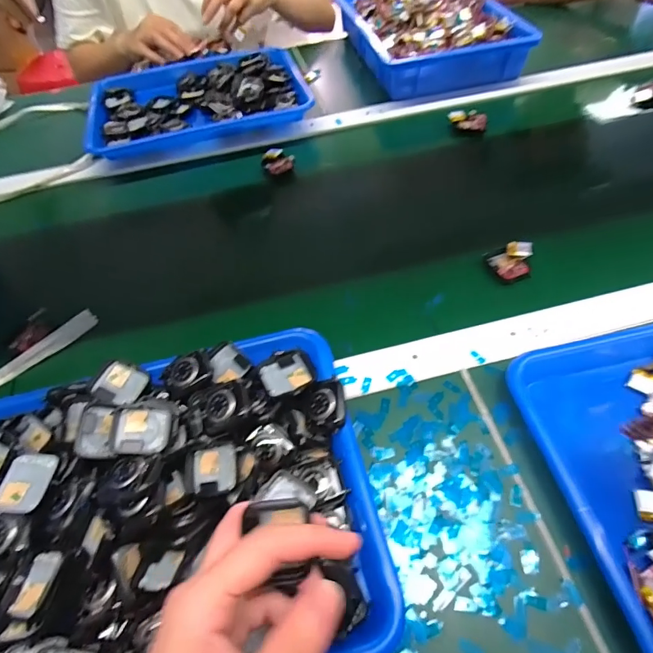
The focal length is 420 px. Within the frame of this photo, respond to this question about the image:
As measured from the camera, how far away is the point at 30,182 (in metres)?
0.575

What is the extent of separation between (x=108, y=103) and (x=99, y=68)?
9.03 inches

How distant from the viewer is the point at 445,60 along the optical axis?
625 millimetres

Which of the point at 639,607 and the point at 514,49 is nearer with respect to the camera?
the point at 639,607

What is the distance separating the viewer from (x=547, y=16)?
790 mm

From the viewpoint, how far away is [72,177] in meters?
0.603

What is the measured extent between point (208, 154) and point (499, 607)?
0.625 metres

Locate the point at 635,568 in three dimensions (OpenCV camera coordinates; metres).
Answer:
(0.209, 0.164, 0.286)

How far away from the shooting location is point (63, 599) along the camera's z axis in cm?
27.9

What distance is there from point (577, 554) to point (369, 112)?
2.008ft

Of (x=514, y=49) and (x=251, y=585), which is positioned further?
(x=514, y=49)

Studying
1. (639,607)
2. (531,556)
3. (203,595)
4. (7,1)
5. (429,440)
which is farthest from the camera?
(7,1)

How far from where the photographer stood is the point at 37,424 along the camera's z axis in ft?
1.105

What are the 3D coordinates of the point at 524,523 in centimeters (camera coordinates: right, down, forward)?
(14.6, 14.6, 31.2)

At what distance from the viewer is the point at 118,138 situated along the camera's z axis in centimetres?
59.8

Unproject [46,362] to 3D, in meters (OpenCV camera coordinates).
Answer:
(-0.289, 0.037, 0.435)

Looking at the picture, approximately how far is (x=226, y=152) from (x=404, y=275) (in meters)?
0.323

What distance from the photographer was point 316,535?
0.197 m

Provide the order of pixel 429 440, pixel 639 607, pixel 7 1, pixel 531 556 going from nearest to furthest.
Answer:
pixel 639 607, pixel 531 556, pixel 429 440, pixel 7 1

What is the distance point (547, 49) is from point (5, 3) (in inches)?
64.78

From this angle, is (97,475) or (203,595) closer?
(203,595)

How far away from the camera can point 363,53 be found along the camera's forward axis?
718mm

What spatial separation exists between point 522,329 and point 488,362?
0.179 feet
